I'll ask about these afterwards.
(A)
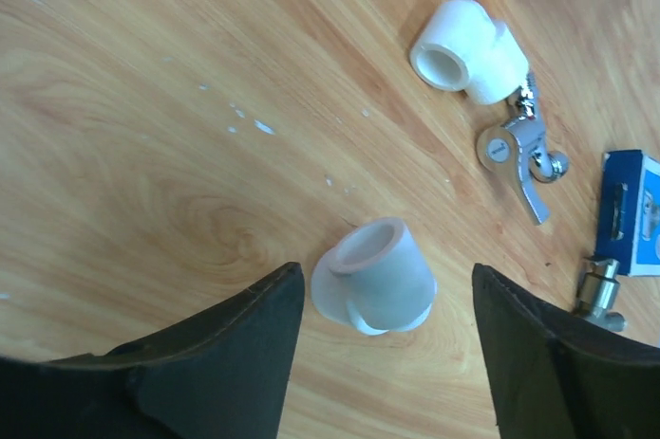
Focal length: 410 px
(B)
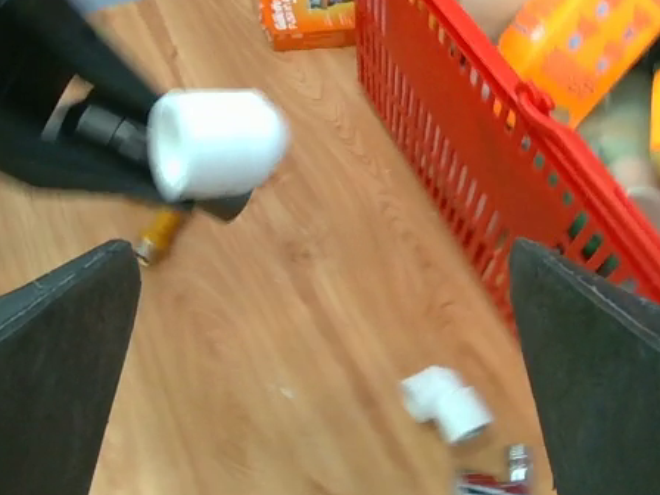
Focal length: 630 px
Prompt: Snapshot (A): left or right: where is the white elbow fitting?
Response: right

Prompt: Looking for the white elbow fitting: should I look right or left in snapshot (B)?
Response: right

